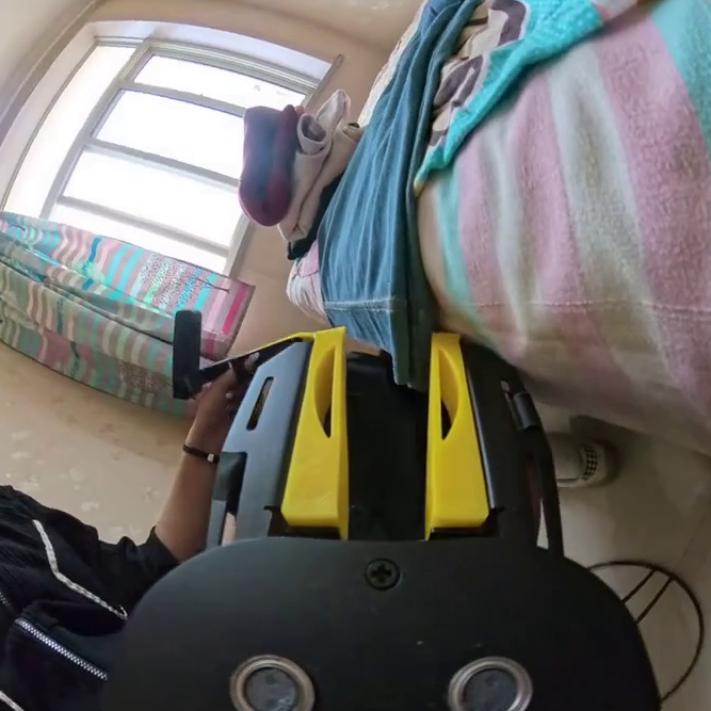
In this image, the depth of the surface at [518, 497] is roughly 6.0 centimetres.
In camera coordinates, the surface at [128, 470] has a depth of 82.9 centimetres.
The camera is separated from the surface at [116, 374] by 116.5 centimetres.
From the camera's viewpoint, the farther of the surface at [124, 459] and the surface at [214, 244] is the surface at [214, 244].
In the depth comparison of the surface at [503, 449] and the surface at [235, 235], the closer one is the surface at [503, 449].
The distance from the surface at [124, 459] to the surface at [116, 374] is 50.5 centimetres.
